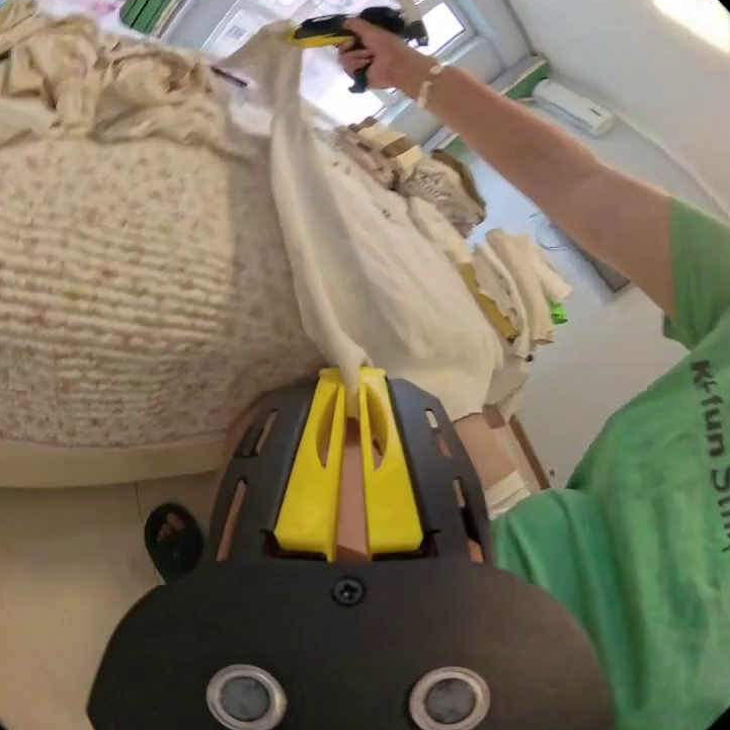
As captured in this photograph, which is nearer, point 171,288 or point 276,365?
point 171,288

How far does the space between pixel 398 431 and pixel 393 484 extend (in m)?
0.020

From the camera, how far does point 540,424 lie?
6.779 feet

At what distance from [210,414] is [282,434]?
0.200 metres

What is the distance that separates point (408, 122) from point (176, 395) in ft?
9.755

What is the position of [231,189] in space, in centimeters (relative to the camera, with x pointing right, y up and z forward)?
(-13.5, 17.8, 24.0)

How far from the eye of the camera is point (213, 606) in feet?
0.129

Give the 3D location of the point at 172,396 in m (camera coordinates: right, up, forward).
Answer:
(-0.152, -0.025, 0.195)

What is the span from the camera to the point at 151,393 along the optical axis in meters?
0.175

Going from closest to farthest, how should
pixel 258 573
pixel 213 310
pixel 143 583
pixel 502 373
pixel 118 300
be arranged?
pixel 258 573, pixel 118 300, pixel 213 310, pixel 143 583, pixel 502 373

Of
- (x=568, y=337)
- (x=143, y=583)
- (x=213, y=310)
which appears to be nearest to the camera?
(x=213, y=310)

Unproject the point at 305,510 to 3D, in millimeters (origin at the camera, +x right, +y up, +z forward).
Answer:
(-15, -36, 65)

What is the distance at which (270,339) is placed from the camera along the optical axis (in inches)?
8.74

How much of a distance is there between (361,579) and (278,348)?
205 mm

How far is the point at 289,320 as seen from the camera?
0.234 metres

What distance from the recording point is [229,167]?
259 mm

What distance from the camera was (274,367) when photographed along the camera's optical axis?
0.800 feet

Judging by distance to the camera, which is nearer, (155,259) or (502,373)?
(155,259)

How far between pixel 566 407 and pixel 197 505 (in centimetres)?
241.4

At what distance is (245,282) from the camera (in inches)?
7.83

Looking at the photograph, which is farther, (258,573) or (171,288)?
(171,288)

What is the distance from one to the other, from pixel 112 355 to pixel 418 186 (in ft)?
3.981

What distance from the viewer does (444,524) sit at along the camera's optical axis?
0.203ft
